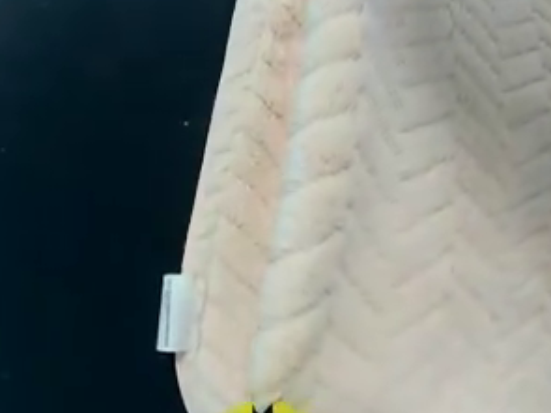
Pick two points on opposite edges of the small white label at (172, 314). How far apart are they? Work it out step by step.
True size ≈ 3.2 cm
Edges: (171, 352), (174, 274)
Size in the image = √((174 − 171)² + (352 − 274)²) = 78 px
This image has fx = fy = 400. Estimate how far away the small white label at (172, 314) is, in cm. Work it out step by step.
Distance = focal length × true size ÷ size in the image = 400 × 3.2 ÷ 78 = 16.4 cm
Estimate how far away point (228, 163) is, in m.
0.140
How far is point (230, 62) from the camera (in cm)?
15.0
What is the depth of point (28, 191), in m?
0.161
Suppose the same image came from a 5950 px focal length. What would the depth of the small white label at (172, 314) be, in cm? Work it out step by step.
Distance = focal length × true size ÷ size in the image = 5950 × 3.2 ÷ 78 = 244.1 cm
